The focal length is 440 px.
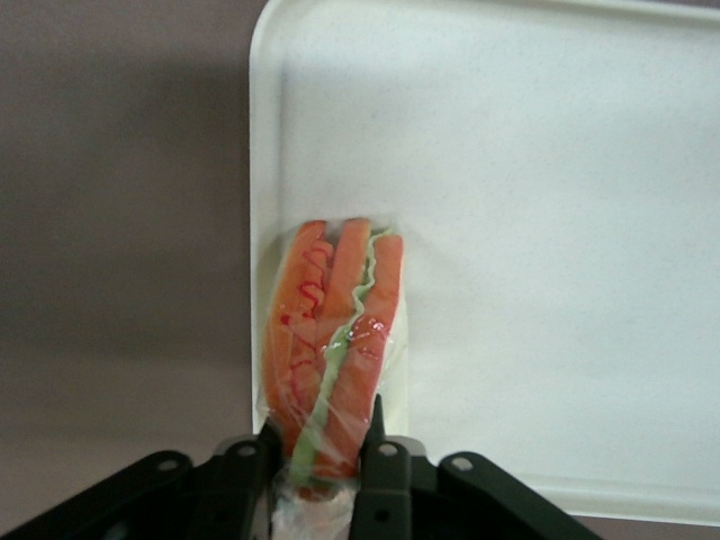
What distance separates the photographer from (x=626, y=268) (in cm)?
20.7

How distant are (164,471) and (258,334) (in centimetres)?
12.3

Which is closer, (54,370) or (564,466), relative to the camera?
(54,370)

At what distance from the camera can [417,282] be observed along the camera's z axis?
0.691 feet

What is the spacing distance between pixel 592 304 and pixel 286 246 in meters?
0.152

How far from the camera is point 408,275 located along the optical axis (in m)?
0.209

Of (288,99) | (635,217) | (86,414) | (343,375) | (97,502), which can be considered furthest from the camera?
(86,414)

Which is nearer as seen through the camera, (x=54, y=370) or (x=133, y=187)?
(x=133, y=187)

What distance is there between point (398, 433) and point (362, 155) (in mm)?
153

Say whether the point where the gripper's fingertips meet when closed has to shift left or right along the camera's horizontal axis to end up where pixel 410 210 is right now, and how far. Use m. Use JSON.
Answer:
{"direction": "right", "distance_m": 0.033}

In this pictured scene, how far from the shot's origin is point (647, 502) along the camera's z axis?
279 millimetres

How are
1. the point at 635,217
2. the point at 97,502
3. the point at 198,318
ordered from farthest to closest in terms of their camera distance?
the point at 198,318, the point at 635,217, the point at 97,502

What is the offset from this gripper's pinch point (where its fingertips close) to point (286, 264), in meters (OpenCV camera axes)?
(-0.017, -0.057, 0.001)

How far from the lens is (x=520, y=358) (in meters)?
0.230

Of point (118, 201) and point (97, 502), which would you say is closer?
point (97, 502)

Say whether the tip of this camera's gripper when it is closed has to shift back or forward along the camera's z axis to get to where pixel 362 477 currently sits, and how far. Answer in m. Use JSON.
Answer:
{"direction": "back", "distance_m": 0.057}

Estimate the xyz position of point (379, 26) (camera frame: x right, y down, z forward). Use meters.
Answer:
(0.006, -0.093, 0.162)

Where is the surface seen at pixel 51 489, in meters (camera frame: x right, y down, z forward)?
(-0.205, 0.141, 0.285)

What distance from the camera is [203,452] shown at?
0.268 meters

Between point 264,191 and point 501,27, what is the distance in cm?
11.4

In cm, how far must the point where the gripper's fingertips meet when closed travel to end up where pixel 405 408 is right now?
9.1

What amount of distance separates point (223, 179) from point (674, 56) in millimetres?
187

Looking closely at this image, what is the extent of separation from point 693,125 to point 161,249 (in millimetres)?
238

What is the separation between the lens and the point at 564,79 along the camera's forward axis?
0.170m

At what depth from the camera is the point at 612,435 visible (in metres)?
0.254

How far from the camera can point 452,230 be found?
198 millimetres

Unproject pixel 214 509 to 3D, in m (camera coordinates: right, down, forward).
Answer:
(-0.030, 0.047, 0.088)
